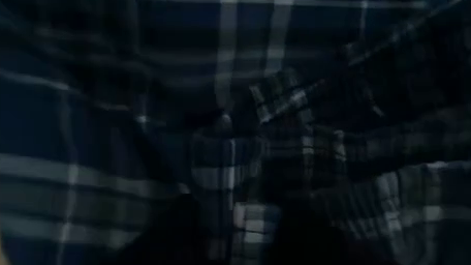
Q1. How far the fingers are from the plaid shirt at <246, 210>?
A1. 0.6 centimeters.

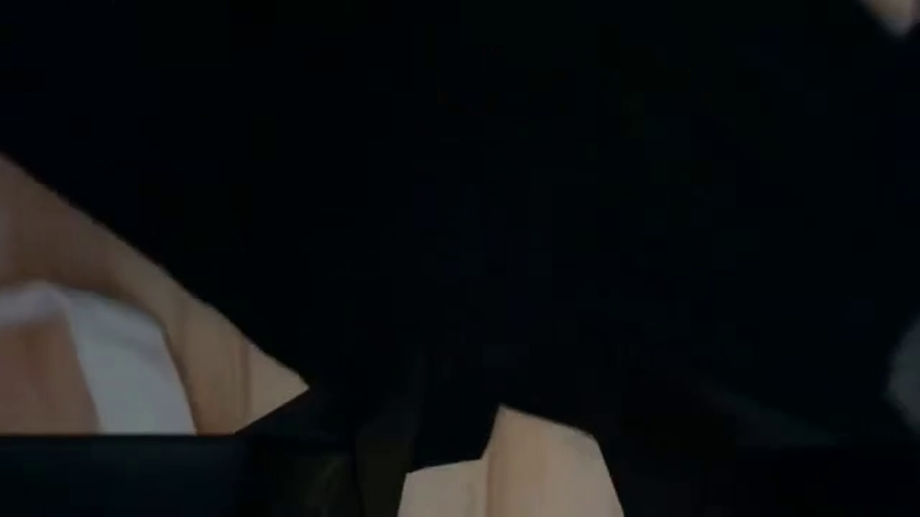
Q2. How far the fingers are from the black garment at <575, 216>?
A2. 18.4 centimeters.

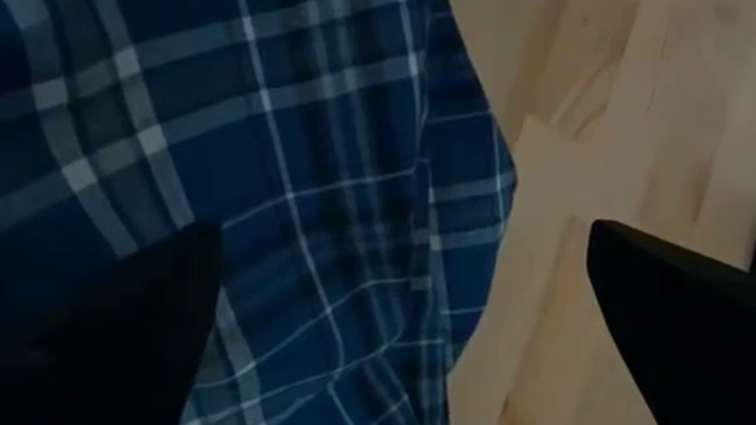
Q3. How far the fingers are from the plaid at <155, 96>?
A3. 10.4 centimeters.

